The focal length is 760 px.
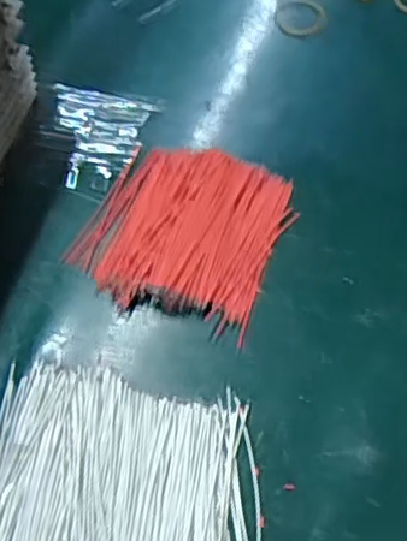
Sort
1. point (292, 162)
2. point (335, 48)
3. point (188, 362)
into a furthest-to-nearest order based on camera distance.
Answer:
point (335, 48) > point (292, 162) > point (188, 362)

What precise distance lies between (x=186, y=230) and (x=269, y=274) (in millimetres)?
47

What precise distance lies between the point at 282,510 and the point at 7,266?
0.18 metres

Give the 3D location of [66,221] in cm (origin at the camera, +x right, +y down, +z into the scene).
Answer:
(-7.1, -2.5, 39.6)

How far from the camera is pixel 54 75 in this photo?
43.6cm

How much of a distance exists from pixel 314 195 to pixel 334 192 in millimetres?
10

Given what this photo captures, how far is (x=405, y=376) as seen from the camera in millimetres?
347

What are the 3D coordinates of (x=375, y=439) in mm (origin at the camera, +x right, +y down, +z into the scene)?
(77, 76, 333)

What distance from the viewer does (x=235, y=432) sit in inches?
13.25

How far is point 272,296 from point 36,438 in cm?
12.9

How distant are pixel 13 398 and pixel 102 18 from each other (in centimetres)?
24.0

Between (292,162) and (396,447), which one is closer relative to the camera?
(396,447)

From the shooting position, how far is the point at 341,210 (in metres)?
0.40

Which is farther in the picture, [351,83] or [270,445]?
[351,83]

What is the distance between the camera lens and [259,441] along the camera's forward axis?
0.34 meters

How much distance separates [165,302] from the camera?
366 mm

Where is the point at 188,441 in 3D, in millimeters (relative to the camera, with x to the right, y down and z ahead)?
(-7, 76, 333)

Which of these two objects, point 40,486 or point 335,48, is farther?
point 335,48

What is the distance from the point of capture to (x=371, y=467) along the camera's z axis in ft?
1.08

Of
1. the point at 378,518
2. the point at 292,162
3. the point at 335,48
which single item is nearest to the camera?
the point at 378,518

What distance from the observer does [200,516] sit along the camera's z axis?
0.32 m

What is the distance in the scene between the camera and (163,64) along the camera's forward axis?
445 mm

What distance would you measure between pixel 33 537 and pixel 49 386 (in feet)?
0.22
